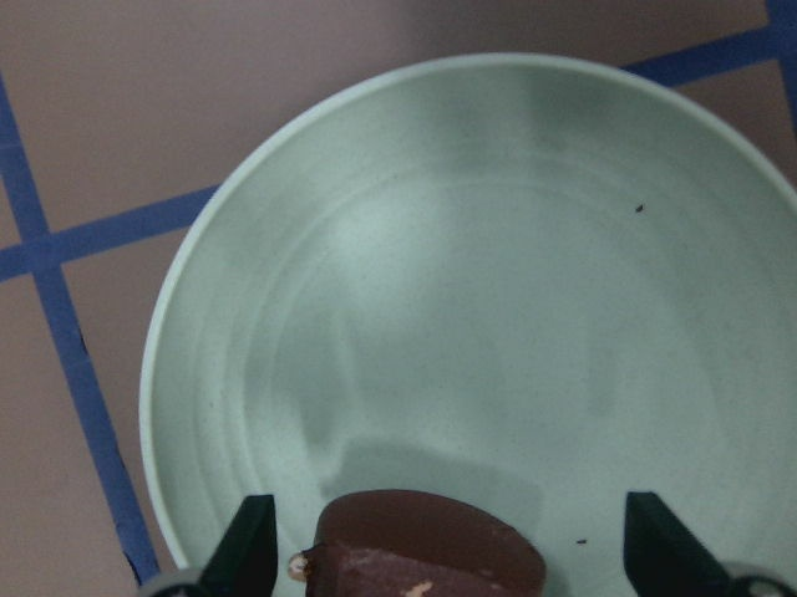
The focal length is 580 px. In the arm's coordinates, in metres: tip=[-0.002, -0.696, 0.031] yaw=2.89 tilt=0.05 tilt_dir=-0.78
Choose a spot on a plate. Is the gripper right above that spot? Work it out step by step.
Plate: pixel (496, 285)
Spot straight below the gripper: (443, 476)
Gap right in the image ≈ 0.017 m
Gap up in the image ≈ 0.060 m
Image right, in the arm's axes = (cos(yaw), sin(yaw)) = (cos(2.89), sin(2.89)) = (-0.969, 0.249)
Image up, in the arm's axes = (-sin(yaw), cos(yaw)) = (-0.249, -0.969)
Move = gap right · image right + gap up · image up = 0.017 · (-0.969, 0.249) + 0.060 · (-0.249, -0.969) = (-0.031, -0.054) m
Goal = tip + move = (-0.002, -0.696) + (-0.031, -0.054) = (-0.033, -0.750) m
Length of the move = √((-0.031)² + (-0.054)²) = 0.062 m
Lined up (within 0.02 m)? 0.062 ≥ 0.02, so no
